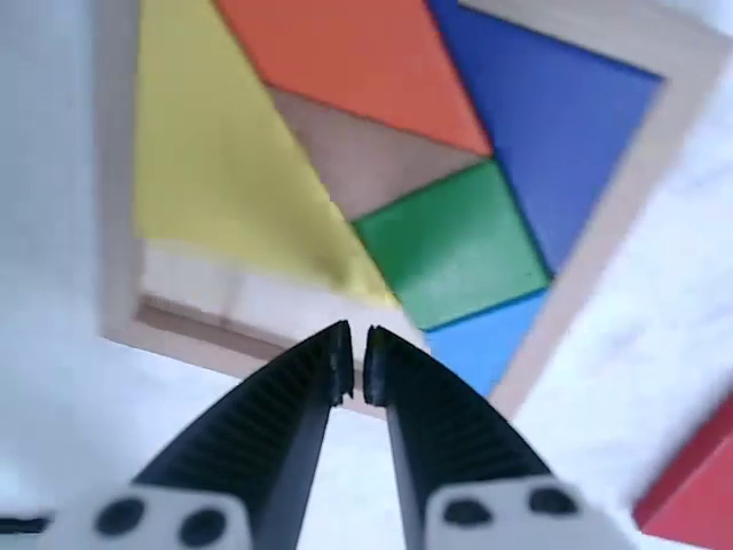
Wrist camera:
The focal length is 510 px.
So which is further, the surface at column 313, row 16 or the green square at column 452, row 243?
=> The green square at column 452, row 243
Camera distance of the yellow triangle at column 212, row 160?
=> 0.130 meters
From where this photo was taken, how far away is the bare wooden triangle at column 361, row 160?
=> 0.126 meters
I'd like to know the distance between the blue triangle at column 550, row 138 and the green square at column 452, row 243.
=> 0.034 meters
From the camera's point of view, is the blue triangle at column 550, row 138 more than 0.07 meters away? Reply YES or NO.
=> YES
Please determine whether the orange triangle at column 356, row 59 is closer to the camera than the surface at column 68, row 375. Reply YES or NO.
=> YES
